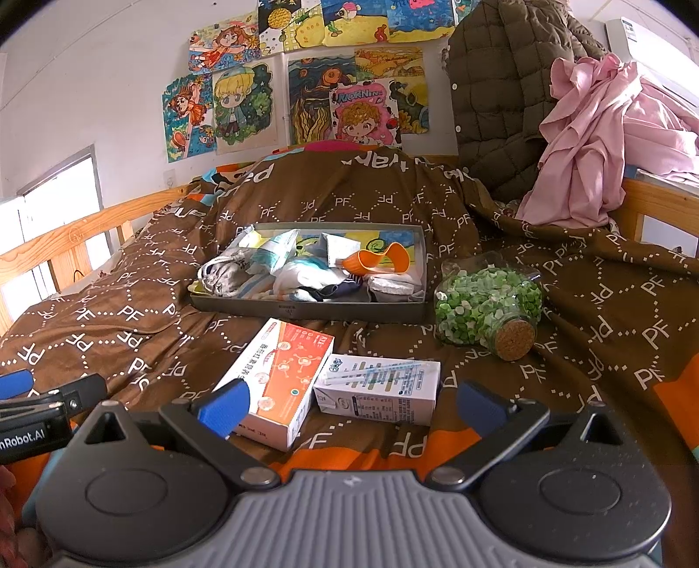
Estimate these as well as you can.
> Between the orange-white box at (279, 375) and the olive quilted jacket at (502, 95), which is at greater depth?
The olive quilted jacket.
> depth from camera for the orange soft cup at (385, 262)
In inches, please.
~17.9 in.
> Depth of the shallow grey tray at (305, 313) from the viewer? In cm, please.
~42.6 cm.
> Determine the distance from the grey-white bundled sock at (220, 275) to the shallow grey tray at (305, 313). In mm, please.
~150 mm.
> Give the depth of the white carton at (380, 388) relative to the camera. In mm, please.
~275 mm.
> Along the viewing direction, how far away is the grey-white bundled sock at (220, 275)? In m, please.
~0.457 m.
